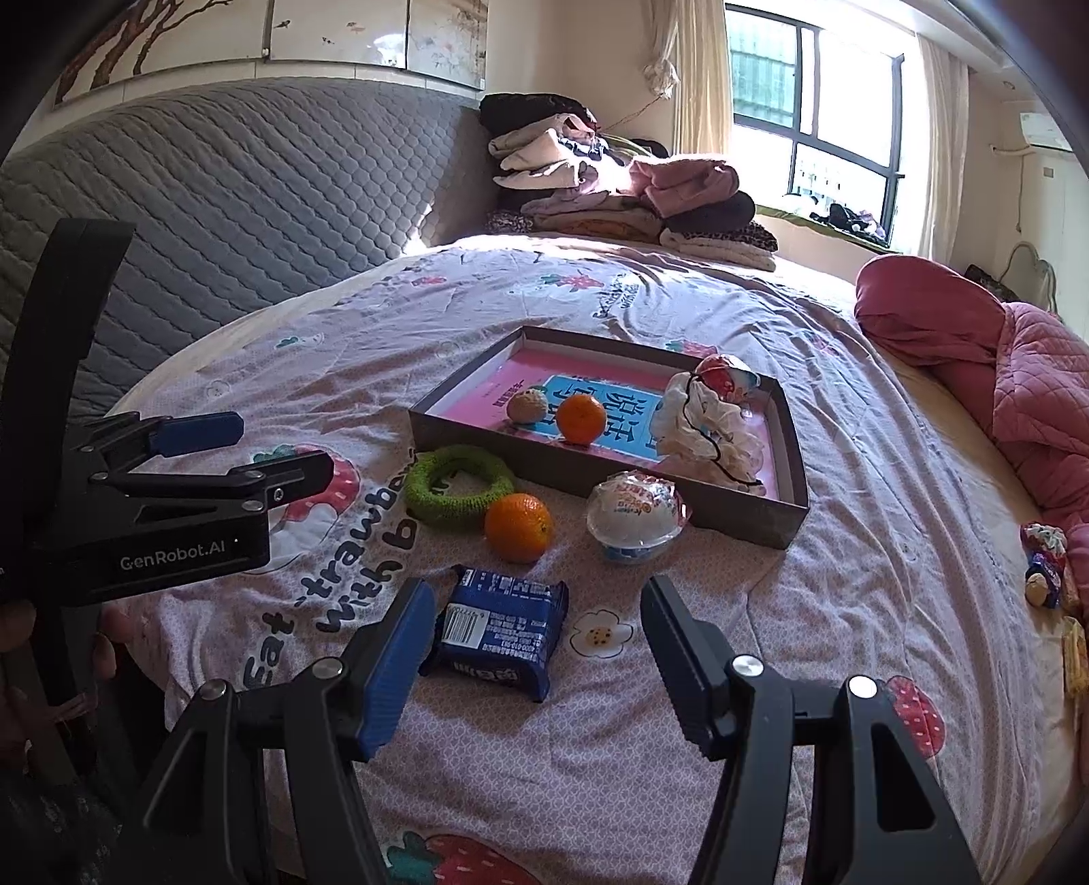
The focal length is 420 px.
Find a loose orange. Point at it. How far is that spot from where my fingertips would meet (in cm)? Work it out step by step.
Where the fingertips would meet: at (543, 591), depth ≈ 12.9 cm
Loose orange: at (518, 526), depth ≈ 22.7 cm
Ahead = object depth - fingertip depth = 22.7 - 12.9 = 9.8 cm
Right of the fingertips ≈ -1.3 cm
Down from the fingertips ≈ -0.9 cm
Total distance = √(ahead² + right² + down²) = √(9.8² + (-1.3)² + (-0.9)²) = 9.9 cm
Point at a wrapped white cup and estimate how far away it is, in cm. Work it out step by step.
Pixel: (636, 517)
Edge pixels: (612, 476), (659, 555)
Apparent size = √((659 - 612)² + (555 - 476)²) = 92 px
Actual size ≈ 4.9 cm
Distance from the camera = focal length × actual size / apparent size = 420 × 4.9 / 92 = 22.4 cm
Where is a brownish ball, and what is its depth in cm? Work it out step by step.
Pixel: (527, 406)
Edge pixels: (508, 416), (546, 399)
Apparent size = √((546 - 508)² + (416 - 399)²) = 42 px
Actual size ≈ 3.4 cm
Distance from the camera = focal length × actual size / apparent size = 420 × 3.4 / 42 = 34.0 cm
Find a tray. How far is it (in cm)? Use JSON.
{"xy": [544, 457], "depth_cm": 28.2}
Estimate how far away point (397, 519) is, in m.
0.258
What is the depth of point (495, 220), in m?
1.246
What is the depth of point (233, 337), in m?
0.511
